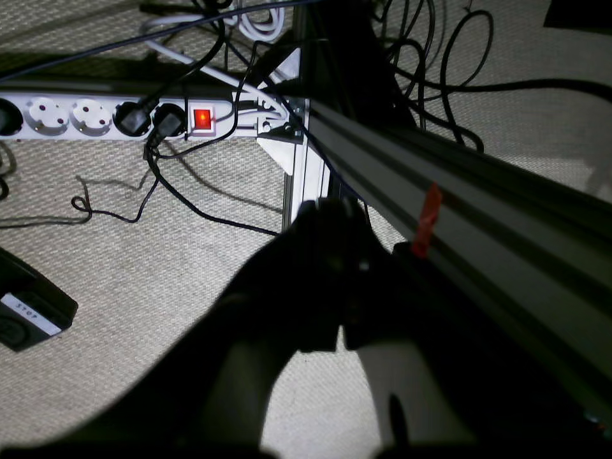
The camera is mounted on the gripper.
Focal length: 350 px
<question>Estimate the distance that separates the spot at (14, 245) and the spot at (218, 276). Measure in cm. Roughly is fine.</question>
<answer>29</answer>
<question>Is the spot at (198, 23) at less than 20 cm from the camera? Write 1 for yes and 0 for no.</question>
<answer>0</answer>
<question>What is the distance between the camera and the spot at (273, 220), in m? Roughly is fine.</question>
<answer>0.58</answer>
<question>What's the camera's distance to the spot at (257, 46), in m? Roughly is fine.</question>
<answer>0.40</answer>
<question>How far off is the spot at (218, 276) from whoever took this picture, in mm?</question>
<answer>609</answer>
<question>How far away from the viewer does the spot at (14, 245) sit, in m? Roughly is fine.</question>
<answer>0.52</answer>
